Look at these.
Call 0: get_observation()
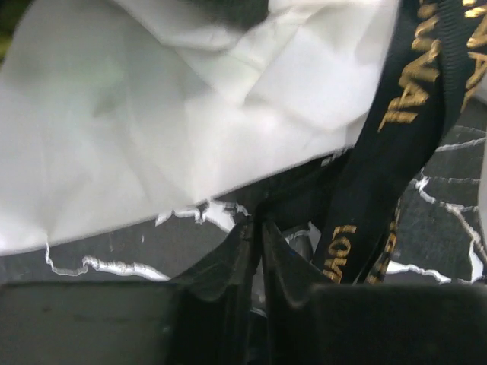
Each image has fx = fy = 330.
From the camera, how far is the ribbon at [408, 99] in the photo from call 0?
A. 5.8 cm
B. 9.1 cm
B.

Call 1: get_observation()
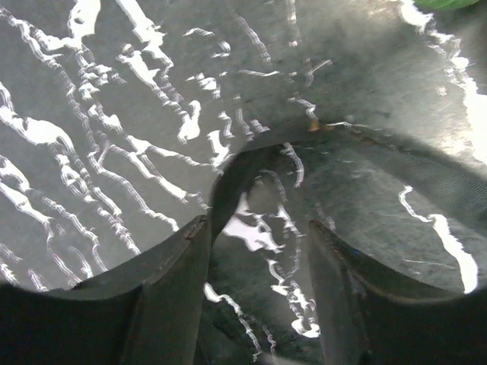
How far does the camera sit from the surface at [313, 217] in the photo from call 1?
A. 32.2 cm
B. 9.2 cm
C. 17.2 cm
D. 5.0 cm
C.

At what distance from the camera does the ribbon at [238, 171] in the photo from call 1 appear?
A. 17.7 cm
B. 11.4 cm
A.

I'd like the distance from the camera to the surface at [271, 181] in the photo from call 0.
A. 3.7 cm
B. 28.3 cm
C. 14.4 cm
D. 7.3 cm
C.

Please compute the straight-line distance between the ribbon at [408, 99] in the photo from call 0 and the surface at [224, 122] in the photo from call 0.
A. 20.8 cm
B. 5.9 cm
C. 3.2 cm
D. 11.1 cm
B.

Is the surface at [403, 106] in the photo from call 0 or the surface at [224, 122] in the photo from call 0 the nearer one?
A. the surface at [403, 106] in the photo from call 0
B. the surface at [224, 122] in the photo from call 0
A.

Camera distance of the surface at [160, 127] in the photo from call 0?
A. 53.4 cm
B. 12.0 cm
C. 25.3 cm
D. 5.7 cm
B.

